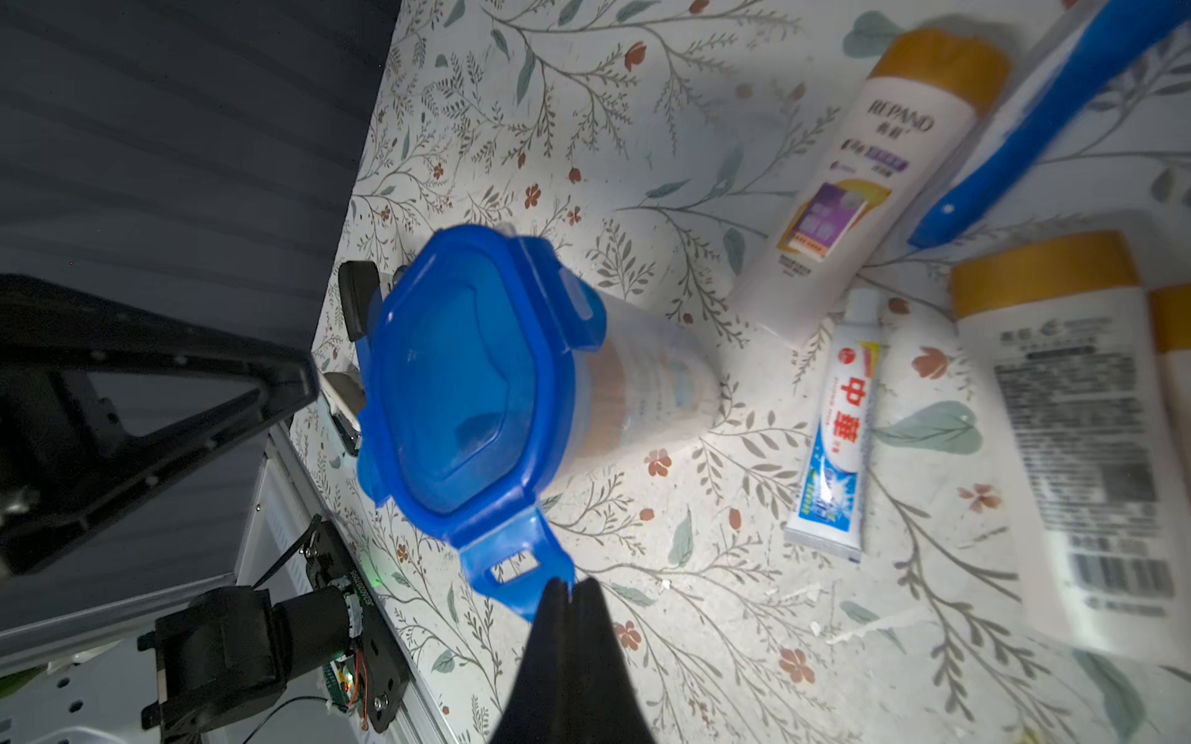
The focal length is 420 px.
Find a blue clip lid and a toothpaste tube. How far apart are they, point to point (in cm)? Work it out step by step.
Blue clip lid: at (477, 329), depth ≈ 11.1 cm
Toothpaste tube: at (825, 522), depth ≈ 18.0 cm
Difference in the image plane ≈ 15.2 cm
Depth difference = 18.0 − 11.1 = 6.9 cm
Straight-line distance = √(difference in the image plane² + depth difference²) = √(15.2² + 6.9²) = 16.7 cm
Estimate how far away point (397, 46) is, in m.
0.437
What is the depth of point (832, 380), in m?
0.174
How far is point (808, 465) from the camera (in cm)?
18.3
